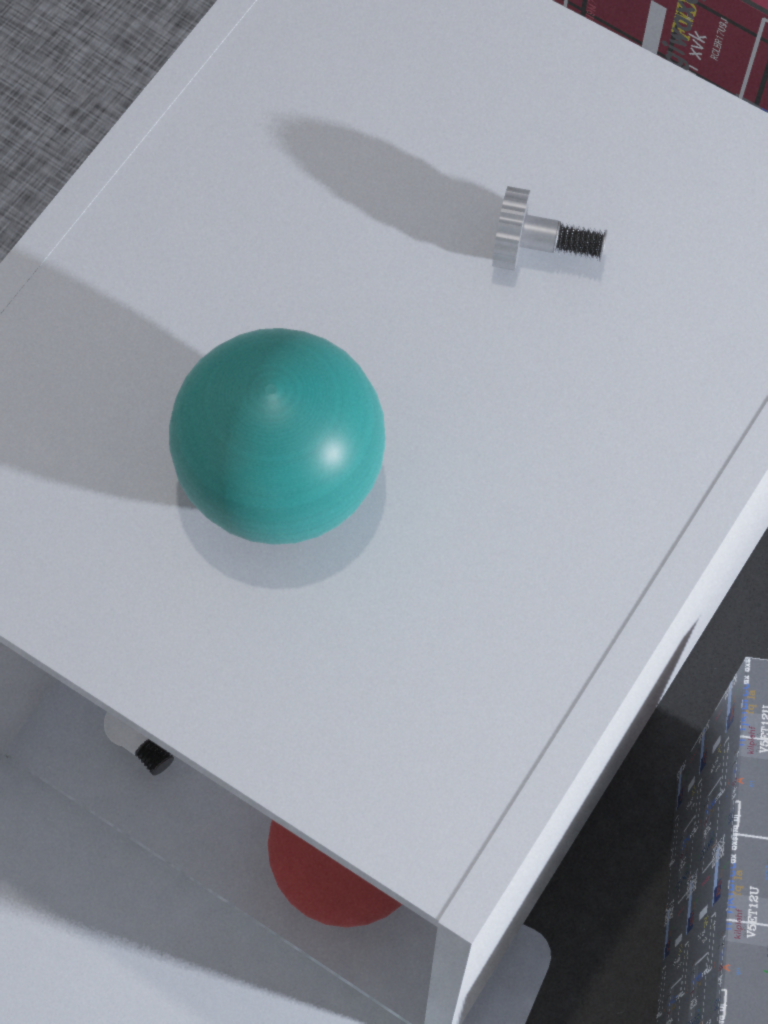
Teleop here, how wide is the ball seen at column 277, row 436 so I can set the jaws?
I'd say 6.8 cm.
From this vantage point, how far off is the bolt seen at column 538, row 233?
About 65.4 cm from the camera.
